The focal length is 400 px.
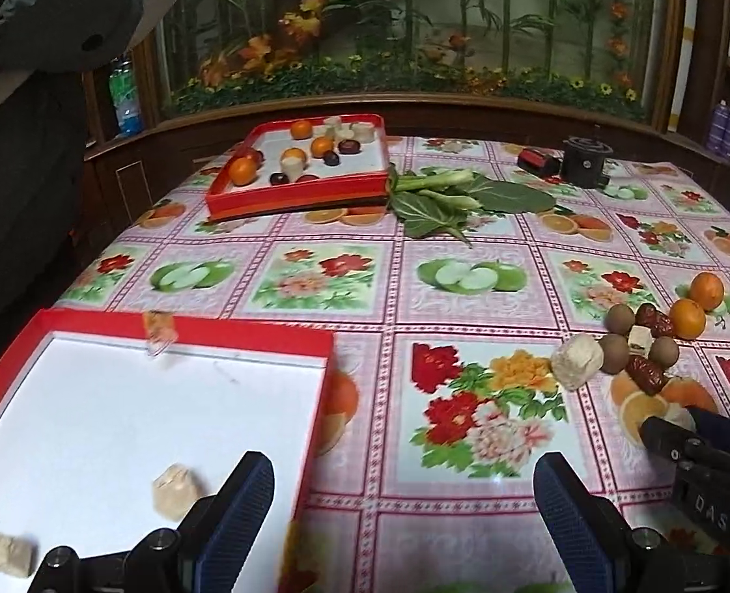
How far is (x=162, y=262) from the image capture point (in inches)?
14.24

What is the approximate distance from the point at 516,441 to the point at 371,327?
121 mm

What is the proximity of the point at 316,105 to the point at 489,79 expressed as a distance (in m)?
0.56

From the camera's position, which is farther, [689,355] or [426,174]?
[426,174]

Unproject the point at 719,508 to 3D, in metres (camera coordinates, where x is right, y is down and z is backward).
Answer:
(0.128, 0.073, -0.087)

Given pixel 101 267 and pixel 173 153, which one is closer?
pixel 101 267

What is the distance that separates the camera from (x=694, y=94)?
102.6cm

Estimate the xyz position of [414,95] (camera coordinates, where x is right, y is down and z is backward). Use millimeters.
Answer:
(138, -632, -1138)

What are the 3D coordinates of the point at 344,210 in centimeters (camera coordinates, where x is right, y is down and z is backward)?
(-2.2, -9.0, -41.7)

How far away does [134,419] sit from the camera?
0.21m

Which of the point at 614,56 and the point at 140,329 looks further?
the point at 614,56

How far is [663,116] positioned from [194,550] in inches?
63.90

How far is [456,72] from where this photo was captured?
3.747ft

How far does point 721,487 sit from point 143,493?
26.4 centimetres

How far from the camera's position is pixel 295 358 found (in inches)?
9.29

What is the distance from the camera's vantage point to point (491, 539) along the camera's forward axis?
148mm

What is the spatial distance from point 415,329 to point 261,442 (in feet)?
0.41

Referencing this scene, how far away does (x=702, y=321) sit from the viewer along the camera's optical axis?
0.23 meters

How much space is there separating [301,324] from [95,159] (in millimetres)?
1341

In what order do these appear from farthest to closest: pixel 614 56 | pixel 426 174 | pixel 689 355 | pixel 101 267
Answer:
1. pixel 614 56
2. pixel 426 174
3. pixel 101 267
4. pixel 689 355

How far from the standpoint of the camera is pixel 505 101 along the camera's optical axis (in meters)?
1.11

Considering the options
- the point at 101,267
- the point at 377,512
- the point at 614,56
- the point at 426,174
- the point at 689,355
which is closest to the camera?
the point at 377,512

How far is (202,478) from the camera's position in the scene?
176 mm
